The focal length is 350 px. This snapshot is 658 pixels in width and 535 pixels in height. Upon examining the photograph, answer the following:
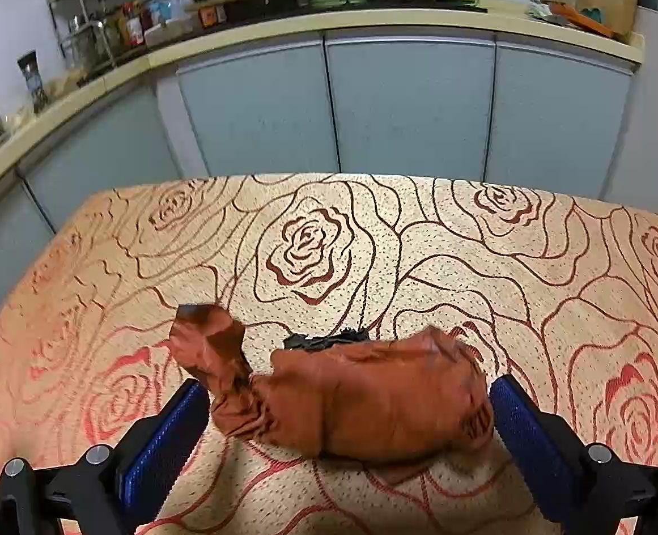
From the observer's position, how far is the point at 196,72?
2.253ft

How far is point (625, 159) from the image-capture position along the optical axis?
23.98 inches

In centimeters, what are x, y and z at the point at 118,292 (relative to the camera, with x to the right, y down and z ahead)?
(-14.5, 1.5, 20.9)

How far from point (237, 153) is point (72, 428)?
79.8 centimetres

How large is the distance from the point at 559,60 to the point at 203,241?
2.583 ft

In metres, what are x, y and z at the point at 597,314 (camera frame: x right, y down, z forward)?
(0.143, 0.023, 0.145)

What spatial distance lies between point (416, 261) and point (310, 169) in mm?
703

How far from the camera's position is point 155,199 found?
0.950 ft

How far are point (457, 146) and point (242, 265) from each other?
27.46 inches

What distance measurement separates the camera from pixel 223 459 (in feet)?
0.412

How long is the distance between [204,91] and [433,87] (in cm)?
52.4

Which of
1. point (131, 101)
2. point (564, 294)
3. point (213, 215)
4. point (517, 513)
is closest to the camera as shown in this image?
point (517, 513)

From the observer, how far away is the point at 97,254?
0.249 m

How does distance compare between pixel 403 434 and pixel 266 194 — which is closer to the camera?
pixel 403 434

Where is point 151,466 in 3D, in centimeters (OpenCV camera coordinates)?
(-4.5, 4.9, 6.9)

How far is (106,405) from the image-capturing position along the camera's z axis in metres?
0.149

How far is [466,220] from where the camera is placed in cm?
21.0

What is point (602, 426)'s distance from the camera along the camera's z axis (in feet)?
0.345

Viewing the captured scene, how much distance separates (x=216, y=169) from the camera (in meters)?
0.878

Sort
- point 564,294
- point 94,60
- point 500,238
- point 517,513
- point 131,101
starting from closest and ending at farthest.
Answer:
point 517,513
point 564,294
point 500,238
point 131,101
point 94,60

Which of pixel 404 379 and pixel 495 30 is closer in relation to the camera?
pixel 404 379

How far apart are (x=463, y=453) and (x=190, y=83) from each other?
875 mm

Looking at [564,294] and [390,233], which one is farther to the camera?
[390,233]
